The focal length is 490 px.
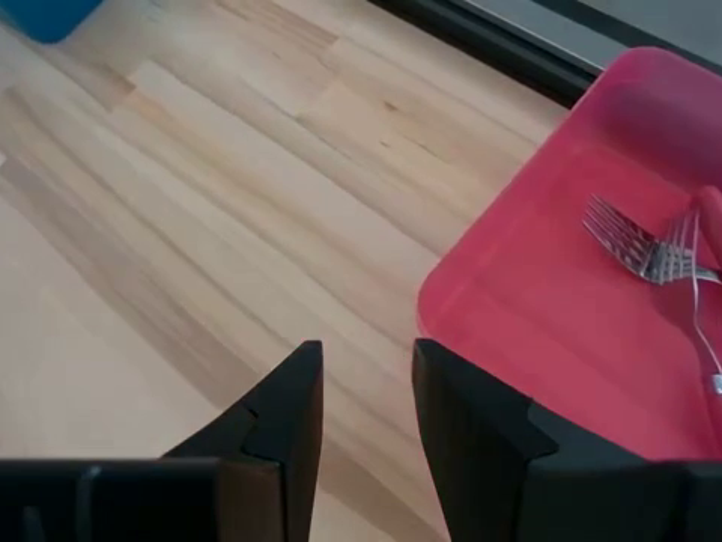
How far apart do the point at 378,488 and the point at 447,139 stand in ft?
0.68

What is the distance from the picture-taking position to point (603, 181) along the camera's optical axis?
29.5cm

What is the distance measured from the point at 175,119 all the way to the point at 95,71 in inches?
3.21

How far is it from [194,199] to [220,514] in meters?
0.29

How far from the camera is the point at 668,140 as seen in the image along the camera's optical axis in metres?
0.28

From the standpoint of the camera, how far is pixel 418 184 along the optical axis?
0.991 feet

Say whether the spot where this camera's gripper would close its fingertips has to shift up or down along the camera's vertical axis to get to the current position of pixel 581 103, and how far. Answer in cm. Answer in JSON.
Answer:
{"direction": "up", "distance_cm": 10.0}

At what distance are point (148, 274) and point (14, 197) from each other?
116 mm

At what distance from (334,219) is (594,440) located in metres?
0.24

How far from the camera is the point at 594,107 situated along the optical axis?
269 millimetres

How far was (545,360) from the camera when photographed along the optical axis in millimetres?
261

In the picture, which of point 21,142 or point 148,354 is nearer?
point 148,354

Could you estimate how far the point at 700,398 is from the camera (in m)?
0.25

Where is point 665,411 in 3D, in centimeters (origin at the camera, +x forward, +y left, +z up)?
(24.9, -15.0, -6.9)

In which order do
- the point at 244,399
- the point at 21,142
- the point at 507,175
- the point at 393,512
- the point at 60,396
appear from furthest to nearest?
the point at 21,142
the point at 507,175
the point at 60,396
the point at 393,512
the point at 244,399

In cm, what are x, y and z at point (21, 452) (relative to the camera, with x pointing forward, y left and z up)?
(25.2, 18.5, -9.9)

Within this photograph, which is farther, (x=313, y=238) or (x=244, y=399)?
(x=313, y=238)

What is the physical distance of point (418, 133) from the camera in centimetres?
31.5

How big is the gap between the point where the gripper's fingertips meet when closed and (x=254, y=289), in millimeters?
184

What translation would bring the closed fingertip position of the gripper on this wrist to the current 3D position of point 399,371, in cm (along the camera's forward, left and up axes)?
(15.3, -1.7, -3.4)

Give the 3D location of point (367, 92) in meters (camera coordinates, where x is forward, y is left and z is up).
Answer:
(0.327, -0.004, 0.119)

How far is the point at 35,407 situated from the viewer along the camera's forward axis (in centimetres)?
26.0

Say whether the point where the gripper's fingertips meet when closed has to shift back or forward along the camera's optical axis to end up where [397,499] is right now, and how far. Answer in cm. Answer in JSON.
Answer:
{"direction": "forward", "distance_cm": 13.1}

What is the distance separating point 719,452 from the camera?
0.24m

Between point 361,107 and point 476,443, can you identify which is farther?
point 361,107

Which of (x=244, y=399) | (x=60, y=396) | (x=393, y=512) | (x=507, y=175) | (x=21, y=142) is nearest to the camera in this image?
(x=244, y=399)

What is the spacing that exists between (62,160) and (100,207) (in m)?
0.05
